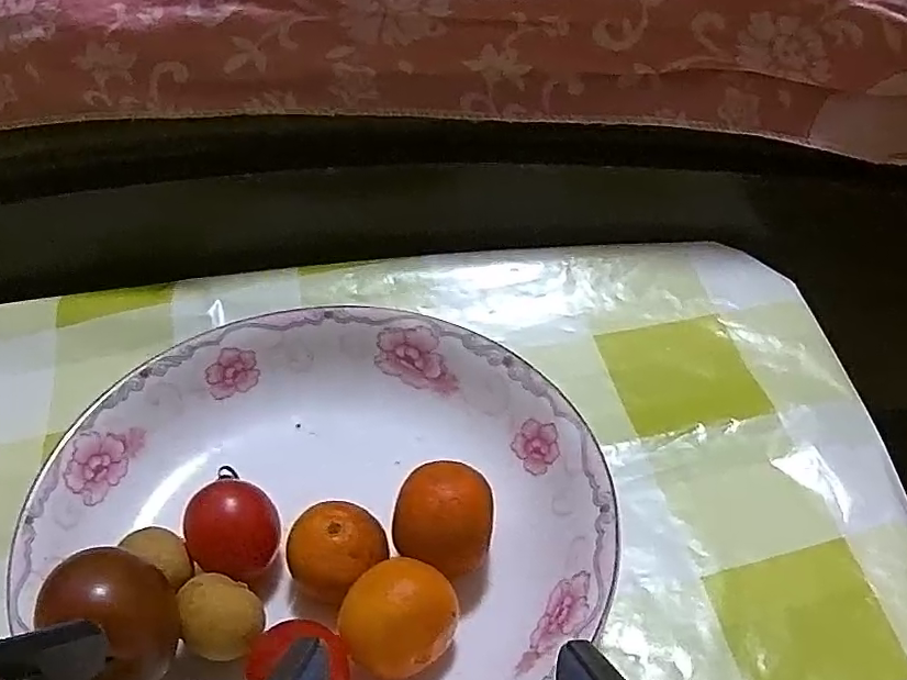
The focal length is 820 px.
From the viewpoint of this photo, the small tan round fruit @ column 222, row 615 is 21.4 centimetres away.
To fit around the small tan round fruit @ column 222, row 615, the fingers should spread 2.4 centimetres.
